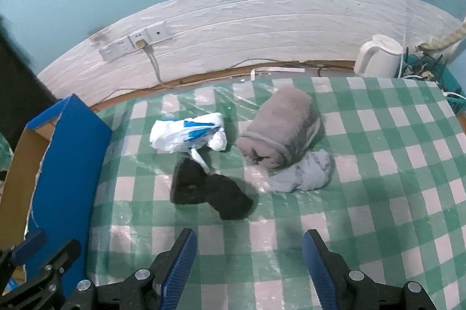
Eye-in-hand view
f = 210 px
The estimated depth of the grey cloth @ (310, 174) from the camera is 226 millimetres.
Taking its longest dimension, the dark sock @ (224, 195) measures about 61 millimetres.
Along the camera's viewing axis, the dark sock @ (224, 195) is 225 millimetres out.
